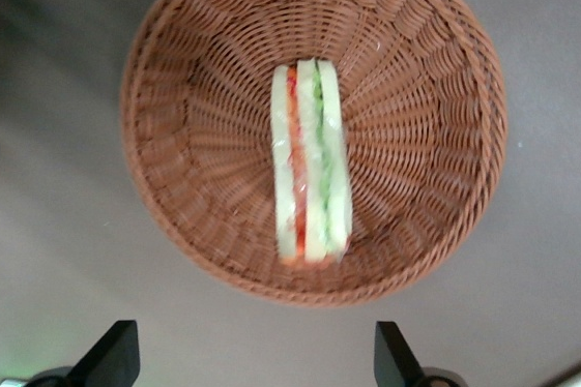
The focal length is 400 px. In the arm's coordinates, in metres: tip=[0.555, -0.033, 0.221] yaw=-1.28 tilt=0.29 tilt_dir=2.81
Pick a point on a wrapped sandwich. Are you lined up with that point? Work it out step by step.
Wrapped sandwich: pixel (311, 158)
Where the gripper would land: (298, 213)
Gap right in the image ≈ 0.004 m
Gap up in the image ≈ 0.029 m
Image right, in the arm's axes = (cos(yaw), sin(yaw)) = (cos(-1.28), sin(-1.28)) = (0.287, -0.958)
Image up, in the arm's axes = (-sin(yaw), cos(yaw)) = (0.958, 0.287)
Move = gap right × image right + gap up × image up = 0.004 × (0.287, -0.958) + 0.029 × (0.958, 0.287) = (0.029, 0.004) m
Target = tip + move = (0.555, -0.033) + (0.029, 0.004) = (0.584, -0.029) m
Distance to move = √(0.029² + 0.004²) = 0.029 m
Lined up (within 0.02 m)? 0.029 ≥ 0.02, so no
